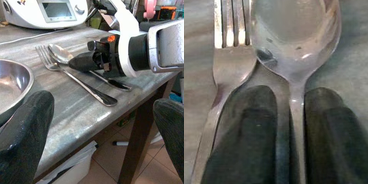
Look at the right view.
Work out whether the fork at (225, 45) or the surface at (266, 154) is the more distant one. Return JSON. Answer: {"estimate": "fork at (225, 45)"}
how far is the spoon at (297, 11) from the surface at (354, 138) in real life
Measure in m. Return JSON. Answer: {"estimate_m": 0.065}
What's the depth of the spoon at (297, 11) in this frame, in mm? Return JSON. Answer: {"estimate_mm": 119}
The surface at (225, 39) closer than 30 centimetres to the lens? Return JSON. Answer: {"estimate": true}
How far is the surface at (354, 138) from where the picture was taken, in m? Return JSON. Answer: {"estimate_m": 0.076}
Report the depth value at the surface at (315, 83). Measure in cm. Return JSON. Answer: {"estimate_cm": 11.0}
